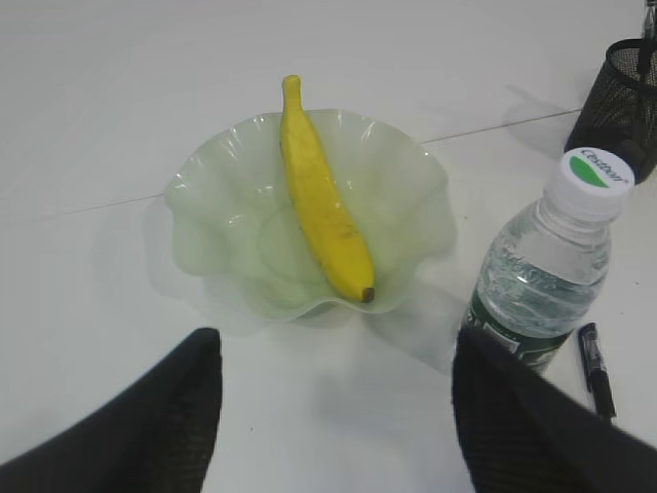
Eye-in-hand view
Q: How far is the fingertip position from the plate at x=206, y=205 (cm)?
A: 30.4 cm
